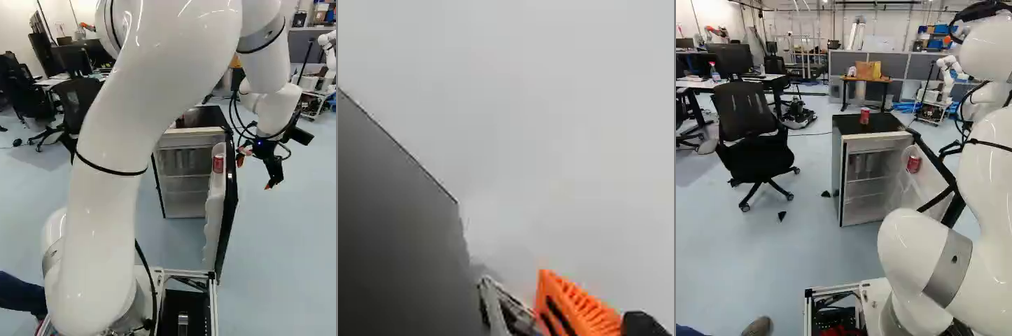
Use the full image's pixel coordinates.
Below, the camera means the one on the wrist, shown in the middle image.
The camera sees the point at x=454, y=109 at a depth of 88 centimetres.
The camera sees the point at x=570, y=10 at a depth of 88 centimetres.
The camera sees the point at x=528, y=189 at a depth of 95 centimetres.
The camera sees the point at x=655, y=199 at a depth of 102 centimetres.
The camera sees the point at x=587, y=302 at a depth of 16 centimetres.
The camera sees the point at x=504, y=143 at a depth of 92 centimetres.
